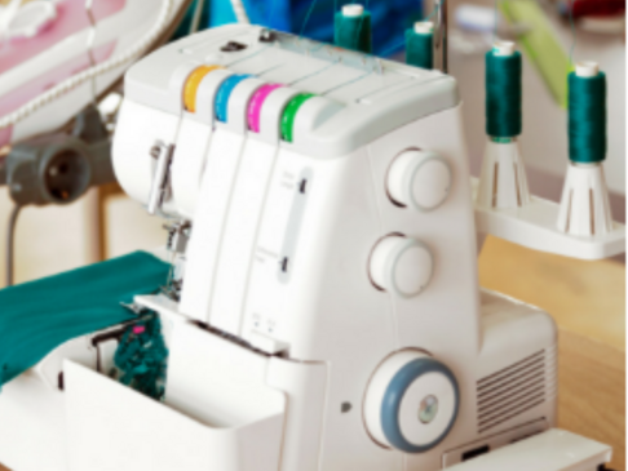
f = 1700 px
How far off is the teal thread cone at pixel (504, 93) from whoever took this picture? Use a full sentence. The teal thread cone at pixel (504, 93) sits 1173 millimetres from the camera.
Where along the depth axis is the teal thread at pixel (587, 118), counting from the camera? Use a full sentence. The teal thread at pixel (587, 118) sits 1127 millimetres from the camera.
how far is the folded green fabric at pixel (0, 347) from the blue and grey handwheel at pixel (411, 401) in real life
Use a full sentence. Taking depth into account, the blue and grey handwheel at pixel (411, 401) and the folded green fabric at pixel (0, 347) are 312 millimetres apart.
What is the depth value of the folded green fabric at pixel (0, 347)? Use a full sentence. Relative to the camera, the folded green fabric at pixel (0, 347) sits at a depth of 1251 millimetres.
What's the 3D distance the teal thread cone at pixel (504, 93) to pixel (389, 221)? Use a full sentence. Pixel (389, 221) lies at a distance from the teal thread cone at pixel (504, 93) of about 137 millimetres.
